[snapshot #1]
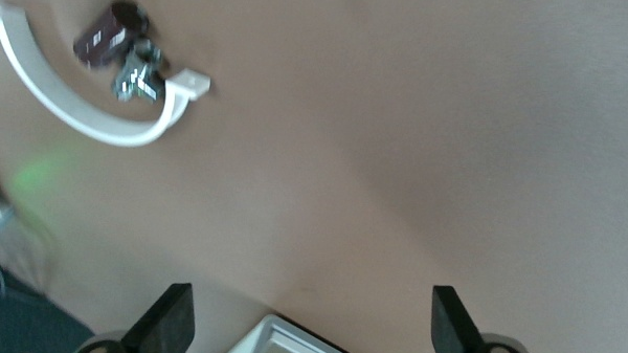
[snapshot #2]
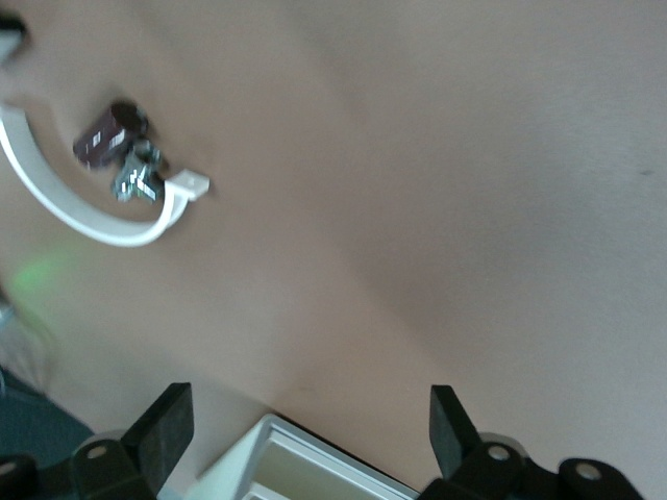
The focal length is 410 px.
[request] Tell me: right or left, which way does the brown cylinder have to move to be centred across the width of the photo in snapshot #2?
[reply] right
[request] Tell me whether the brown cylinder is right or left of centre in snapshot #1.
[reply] left
